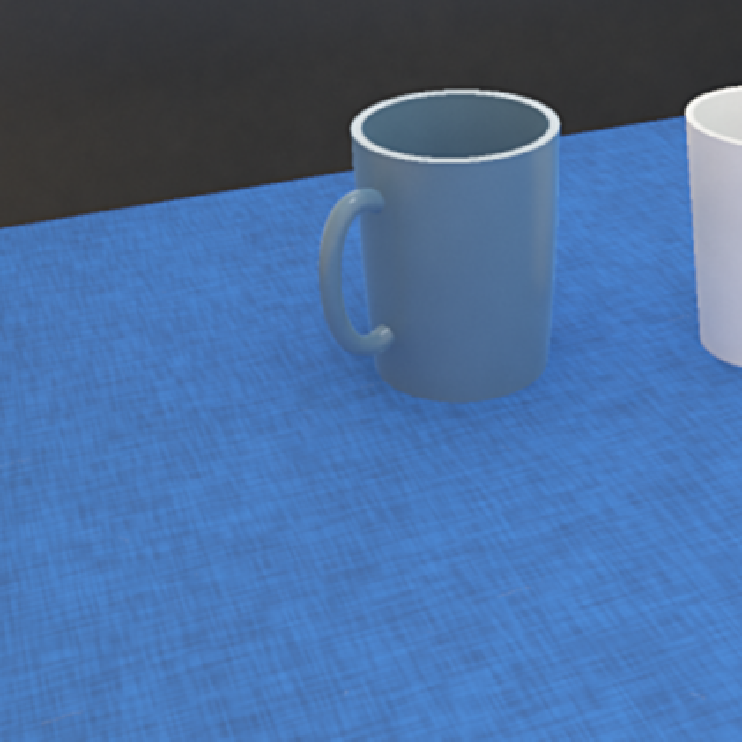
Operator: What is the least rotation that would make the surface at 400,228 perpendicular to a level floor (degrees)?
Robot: 1
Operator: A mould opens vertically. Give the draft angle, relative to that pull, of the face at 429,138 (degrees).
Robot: 0
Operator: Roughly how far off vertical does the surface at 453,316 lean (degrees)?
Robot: 3
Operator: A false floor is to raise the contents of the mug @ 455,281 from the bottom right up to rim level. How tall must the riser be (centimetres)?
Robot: 11.3
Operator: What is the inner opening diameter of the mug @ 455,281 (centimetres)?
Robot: 8.3
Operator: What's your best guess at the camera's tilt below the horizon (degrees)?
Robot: 30
